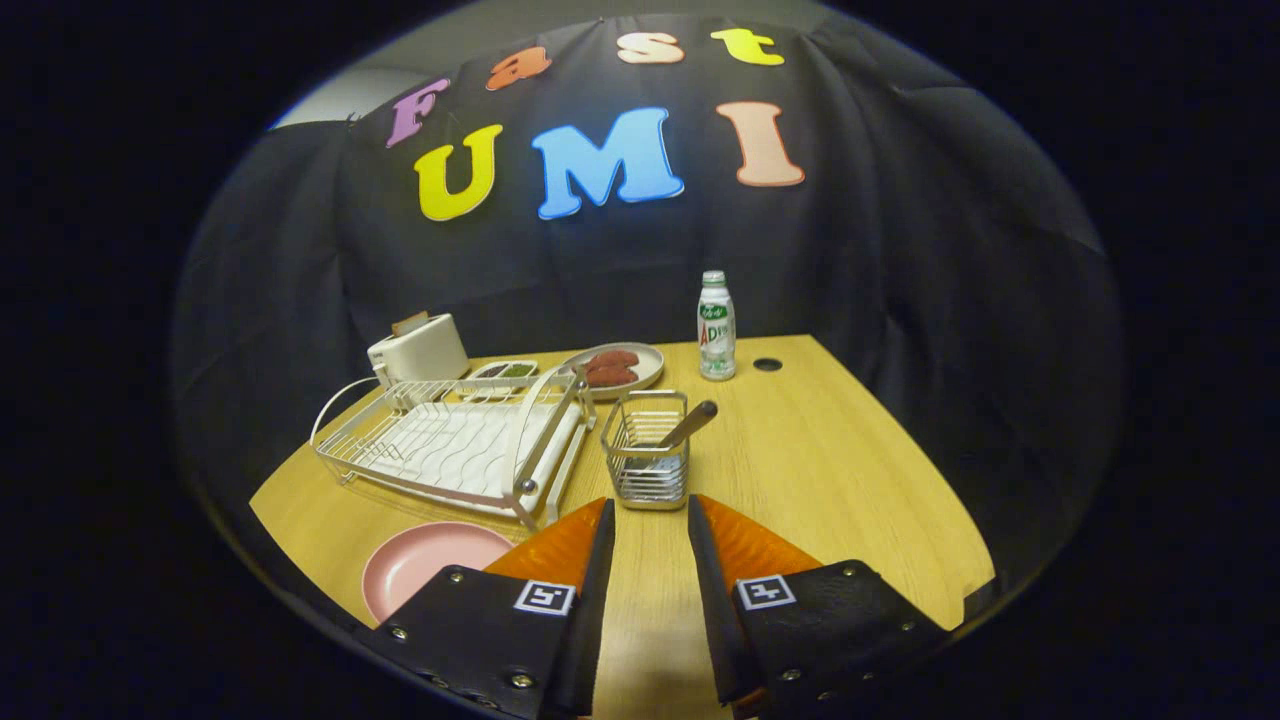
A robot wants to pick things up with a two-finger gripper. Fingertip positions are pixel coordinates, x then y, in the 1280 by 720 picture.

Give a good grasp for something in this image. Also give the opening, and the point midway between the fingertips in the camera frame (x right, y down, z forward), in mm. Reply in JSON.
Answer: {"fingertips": [[584, 451], [638, 442]], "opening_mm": 52, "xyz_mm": [-35, 81, 305]}

